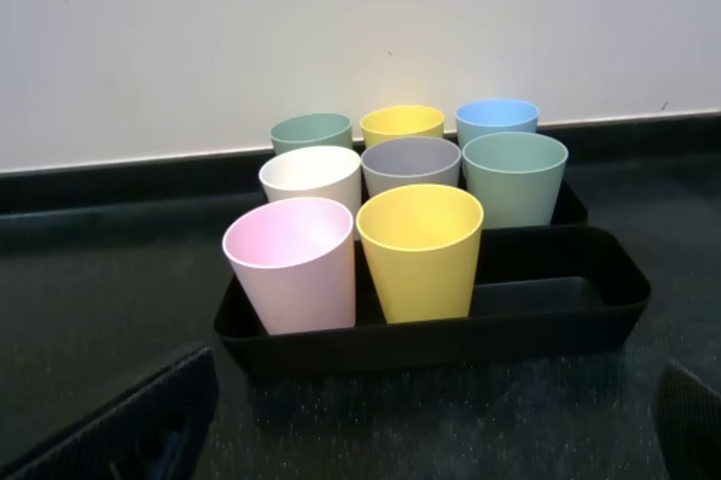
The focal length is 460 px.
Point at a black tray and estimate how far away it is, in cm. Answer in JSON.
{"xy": [561, 284], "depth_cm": 33.8}
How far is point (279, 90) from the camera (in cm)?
45.4
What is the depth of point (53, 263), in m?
0.420
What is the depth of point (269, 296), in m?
0.252
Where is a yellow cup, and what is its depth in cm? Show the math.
Location: (423, 217)
Edge pixels: (417, 184), (429, 319)
Size in pixels = √((429 - 417)² + (319 - 184)²) = 136 px
Real size ≈ 8.7 cm
Distance = focal length × real size / size in pixels = 460 × 8.7 / 136 = 29.4 cm
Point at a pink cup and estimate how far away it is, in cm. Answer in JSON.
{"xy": [286, 243], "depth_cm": 30.1}
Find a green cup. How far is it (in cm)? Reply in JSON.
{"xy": [514, 161], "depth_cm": 37.0}
